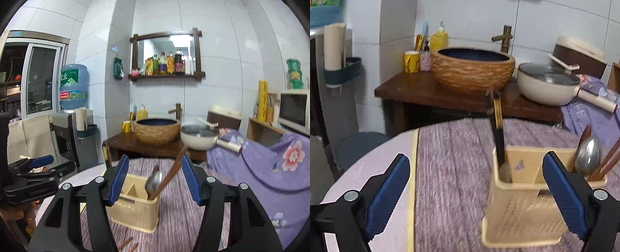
The metal spoon located at (588, 155) — depth in centimetres? Use a full sentence.
=> The camera sees the metal spoon located at (588, 155) at a depth of 22.4 centimeters.
Given the round counter located at (457, 175) and the woven basin located at (473, 70), return the one closer to the camera. Use a full sentence.
=> Between the round counter located at (457, 175) and the woven basin located at (473, 70), the lens is nearest to the round counter.
How far is the spot at pixel (364, 22) from where the picture was taken in centimetres? Use a full sentence.
=> The range from the camera to the spot at pixel (364, 22) is 71.9 centimeters.
What's farther from the viewpoint: the cream lidded pan located at (546, 84) or the cream utensil holder located at (521, 204)? Use a full sentence.
=> When the cream lidded pan located at (546, 84) and the cream utensil holder located at (521, 204) are compared by camera distance, the farther is the cream lidded pan.
How far back from the lens is the spot at pixel (594, 43) in centimetres? Use a full sentence.
=> In this image, the depth of the spot at pixel (594, 43) is roughly 98.0 centimeters.
Which object has the greater depth, the spot at pixel (358, 44) or the dark chopstick located at (497, 132)? Use a full sentence.
=> Looking at the spot at pixel (358, 44) and the dark chopstick located at (497, 132), the one further back is the spot at pixel (358, 44).
